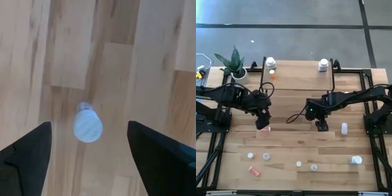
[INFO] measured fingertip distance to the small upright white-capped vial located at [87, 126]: 1.4 cm
